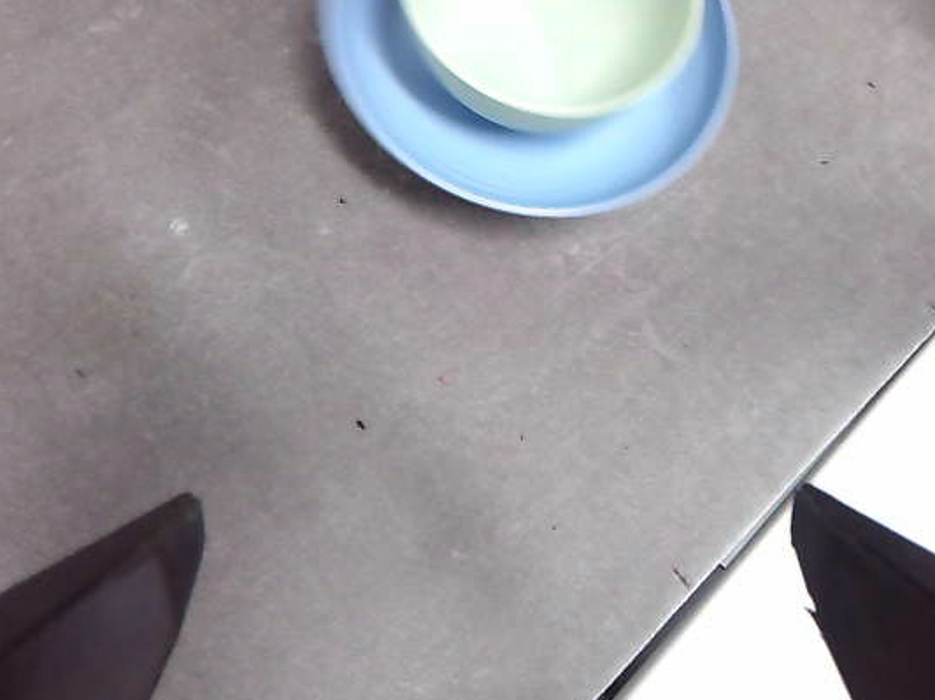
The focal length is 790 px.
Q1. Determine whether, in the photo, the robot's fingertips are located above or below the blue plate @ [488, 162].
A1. below

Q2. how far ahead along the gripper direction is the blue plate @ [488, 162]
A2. around 33.0 centimeters

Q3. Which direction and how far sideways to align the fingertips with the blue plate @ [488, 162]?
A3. 0.8 centimeters to the left

